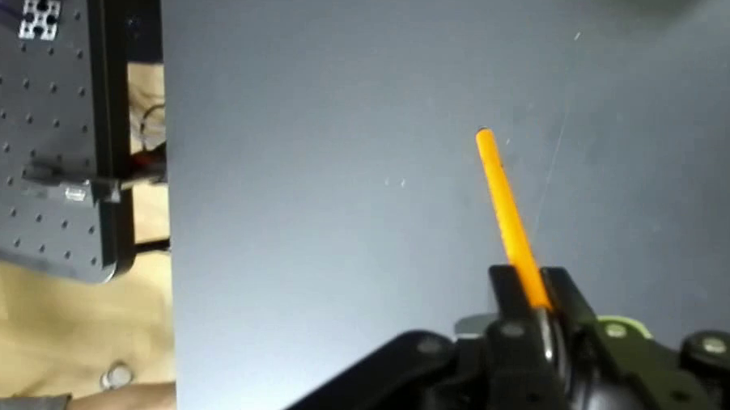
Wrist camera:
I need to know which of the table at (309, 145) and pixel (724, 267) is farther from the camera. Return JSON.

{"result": "table at (309, 145)"}

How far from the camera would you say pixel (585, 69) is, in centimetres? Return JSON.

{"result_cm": 38.4}

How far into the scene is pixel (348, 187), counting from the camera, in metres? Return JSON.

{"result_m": 0.467}

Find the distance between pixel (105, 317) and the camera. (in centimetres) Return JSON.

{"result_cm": 170.7}

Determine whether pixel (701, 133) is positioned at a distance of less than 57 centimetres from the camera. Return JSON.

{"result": true}

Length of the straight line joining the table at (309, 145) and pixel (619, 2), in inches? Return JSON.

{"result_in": 9.5}

